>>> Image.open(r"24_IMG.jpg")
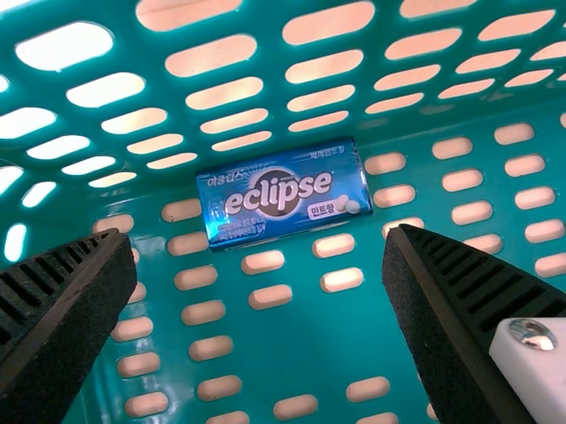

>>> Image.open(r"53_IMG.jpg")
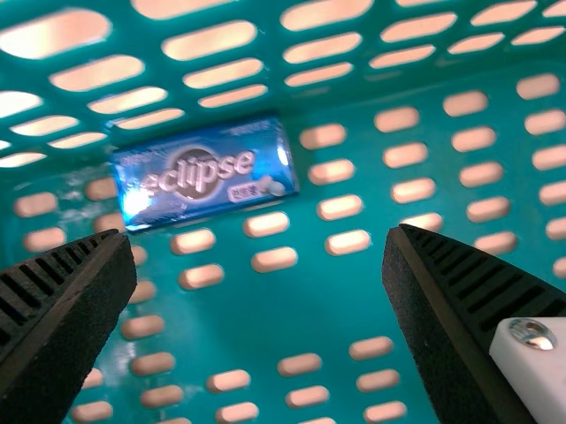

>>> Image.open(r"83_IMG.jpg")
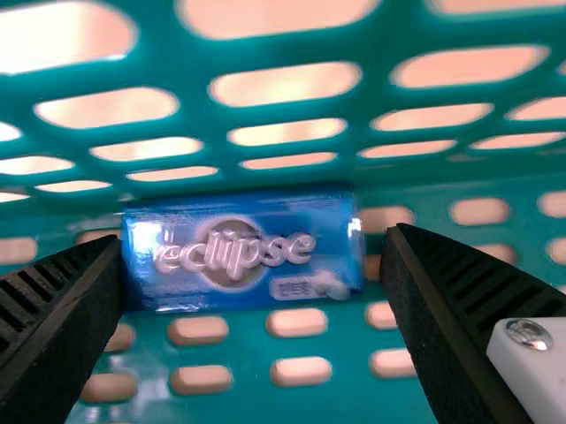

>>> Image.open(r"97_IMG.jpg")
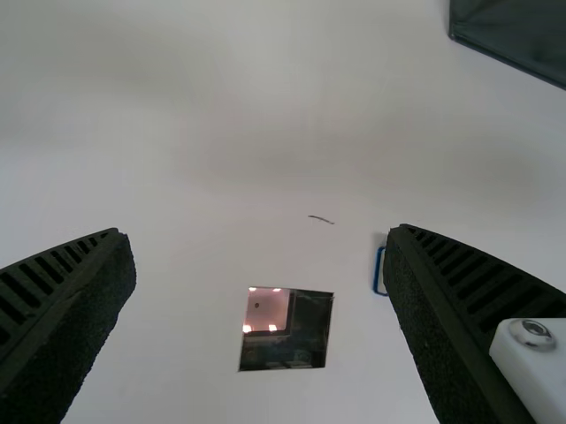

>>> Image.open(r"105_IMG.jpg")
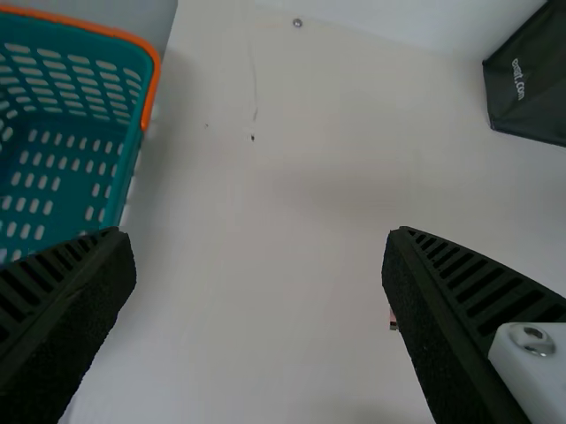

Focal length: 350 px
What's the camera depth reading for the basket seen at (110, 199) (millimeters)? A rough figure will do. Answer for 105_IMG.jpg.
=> ~307 mm
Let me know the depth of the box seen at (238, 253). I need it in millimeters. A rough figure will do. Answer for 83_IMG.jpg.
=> ~108 mm
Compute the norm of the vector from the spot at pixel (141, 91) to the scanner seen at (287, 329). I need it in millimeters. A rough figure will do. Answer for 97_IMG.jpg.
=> ~195 mm
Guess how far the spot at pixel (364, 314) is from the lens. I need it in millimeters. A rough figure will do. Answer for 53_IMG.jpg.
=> ~173 mm
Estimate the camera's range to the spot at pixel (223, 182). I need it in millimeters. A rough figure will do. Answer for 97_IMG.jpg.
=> ~241 mm
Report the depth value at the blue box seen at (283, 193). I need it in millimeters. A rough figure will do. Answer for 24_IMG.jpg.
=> ~158 mm
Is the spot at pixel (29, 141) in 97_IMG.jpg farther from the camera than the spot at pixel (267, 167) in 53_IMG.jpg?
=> yes
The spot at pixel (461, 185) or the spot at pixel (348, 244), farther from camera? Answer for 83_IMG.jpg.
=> the spot at pixel (461, 185)
